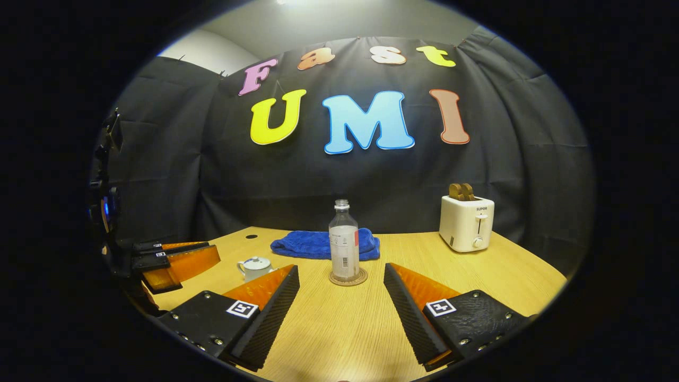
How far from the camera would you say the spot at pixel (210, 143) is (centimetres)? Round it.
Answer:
92cm
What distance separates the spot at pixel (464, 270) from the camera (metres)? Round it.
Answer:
0.28m
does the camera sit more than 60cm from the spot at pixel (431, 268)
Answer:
No
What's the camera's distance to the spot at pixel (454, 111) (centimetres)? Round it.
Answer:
56cm
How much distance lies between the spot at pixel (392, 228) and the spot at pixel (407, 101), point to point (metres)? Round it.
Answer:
0.64m
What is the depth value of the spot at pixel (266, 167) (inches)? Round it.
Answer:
31in
